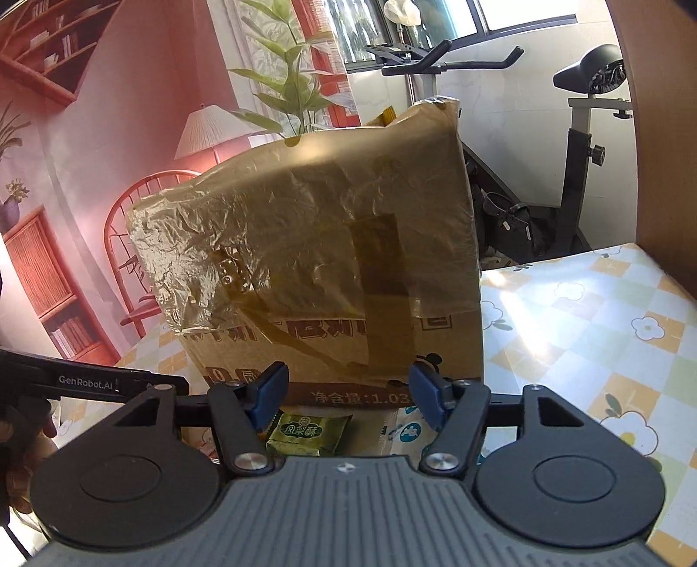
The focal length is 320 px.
Taking depth into account, what's the distance between the table @ (588, 314) and pixel (329, 435) (centimeters)? Leave out the unit.
28.7

Of the two, the white blue-dotted sachet @ (405, 432) and pixel (291, 114), which is closest to the camera?
white blue-dotted sachet @ (405, 432)

What distance is there between the white blue-dotted sachet @ (405, 432) and the small green wrapped pastry @ (305, 436) (centimeters)? Leave out the unit.
8.6

Of pixel (329, 435) and pixel (530, 310), which one is farther from the camera?
pixel (530, 310)

How much extra distance from the camera does the small green wrapped pastry @ (305, 436) have compared with pixel (315, 476) (centimeters)? Leave out the unit.
19.2

